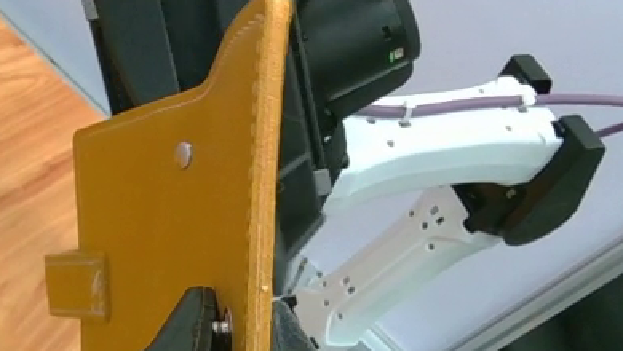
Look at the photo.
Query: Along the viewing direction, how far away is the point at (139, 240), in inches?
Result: 6.2 in
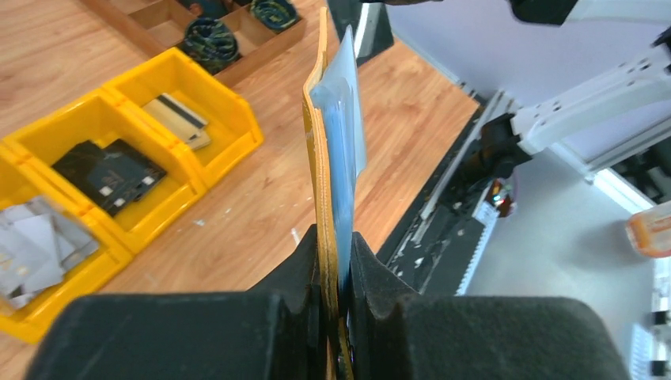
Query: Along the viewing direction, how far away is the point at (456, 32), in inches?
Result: 32.3 in
